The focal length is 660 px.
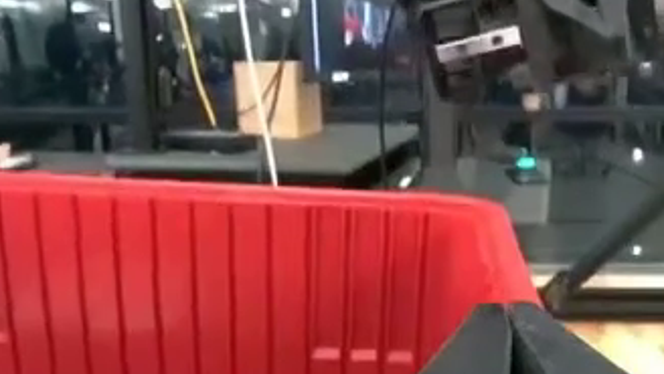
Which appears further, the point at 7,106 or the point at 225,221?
the point at 7,106

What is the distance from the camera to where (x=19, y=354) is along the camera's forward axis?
2.050 feet

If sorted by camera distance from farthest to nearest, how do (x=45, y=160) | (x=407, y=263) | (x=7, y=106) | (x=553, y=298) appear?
(x=7, y=106)
(x=45, y=160)
(x=553, y=298)
(x=407, y=263)

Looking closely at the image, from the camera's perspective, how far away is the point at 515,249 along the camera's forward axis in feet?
1.358

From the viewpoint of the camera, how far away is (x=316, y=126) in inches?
61.58

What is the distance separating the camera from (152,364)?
1.993ft

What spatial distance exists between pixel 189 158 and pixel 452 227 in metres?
0.780

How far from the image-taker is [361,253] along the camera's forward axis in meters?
0.559

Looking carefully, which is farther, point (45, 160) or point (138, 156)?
point (45, 160)

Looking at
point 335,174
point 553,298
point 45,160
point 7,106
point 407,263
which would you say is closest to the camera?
point 407,263

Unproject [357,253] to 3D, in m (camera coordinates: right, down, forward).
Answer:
(0.023, 0.057, 0.560)

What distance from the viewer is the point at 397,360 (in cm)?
57.0

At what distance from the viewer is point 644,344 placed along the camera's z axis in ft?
2.314

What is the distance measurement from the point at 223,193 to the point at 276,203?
0.046m

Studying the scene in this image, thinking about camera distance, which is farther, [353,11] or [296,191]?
[353,11]

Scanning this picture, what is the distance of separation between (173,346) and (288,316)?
0.107 meters

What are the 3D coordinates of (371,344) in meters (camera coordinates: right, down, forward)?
(0.036, 0.139, 0.573)

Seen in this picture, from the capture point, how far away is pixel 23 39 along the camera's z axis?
3.757 meters

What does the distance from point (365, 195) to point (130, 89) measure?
2.764 feet

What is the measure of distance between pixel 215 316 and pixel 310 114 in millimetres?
977

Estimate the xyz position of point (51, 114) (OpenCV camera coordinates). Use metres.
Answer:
(-1.449, -0.377, 3.766)

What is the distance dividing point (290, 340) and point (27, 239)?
0.779ft

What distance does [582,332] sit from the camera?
0.747 m
